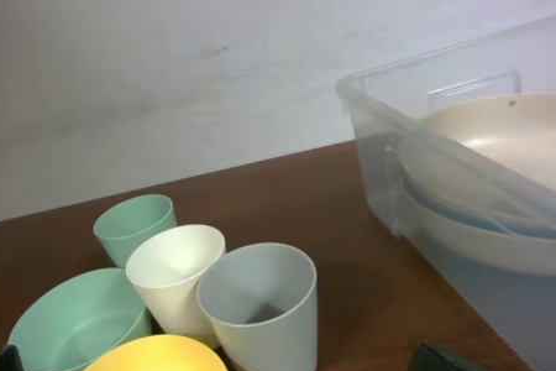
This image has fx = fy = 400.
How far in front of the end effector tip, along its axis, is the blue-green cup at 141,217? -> About 30.0 centimetres.
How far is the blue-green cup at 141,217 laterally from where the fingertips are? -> 8.2 centimetres left.
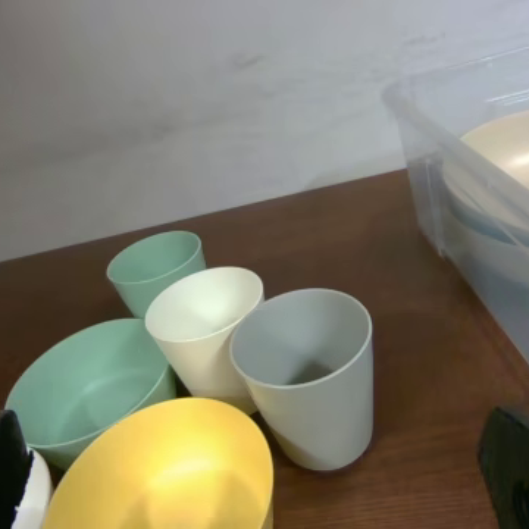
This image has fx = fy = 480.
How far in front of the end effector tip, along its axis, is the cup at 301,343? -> About 17.2 centimetres.
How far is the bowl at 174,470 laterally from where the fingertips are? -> 5.1 centimetres left.
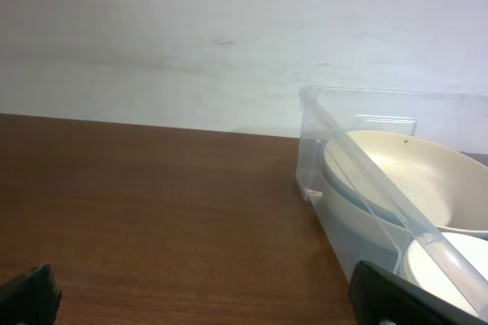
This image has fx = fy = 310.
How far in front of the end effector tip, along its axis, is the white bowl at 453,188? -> About 27.4 centimetres.
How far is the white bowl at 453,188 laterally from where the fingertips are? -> 32.0 centimetres right.
